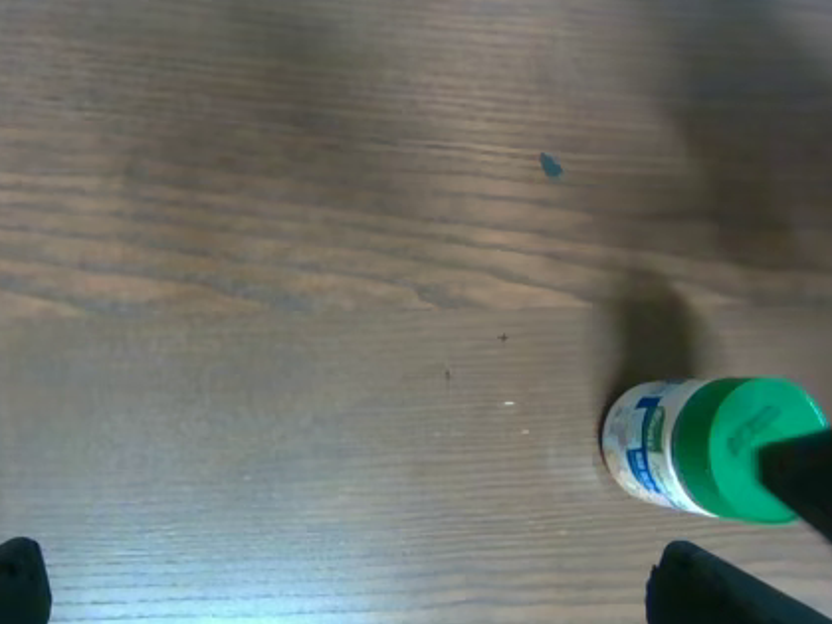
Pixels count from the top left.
if the hand moves 34 cm straight ahead, does it still fall short of the green lid
(yes/no) Answer: No.
Which way should I jog the tool to line it up with the green lid, left or right? Reply in plain English. Answer: Right!
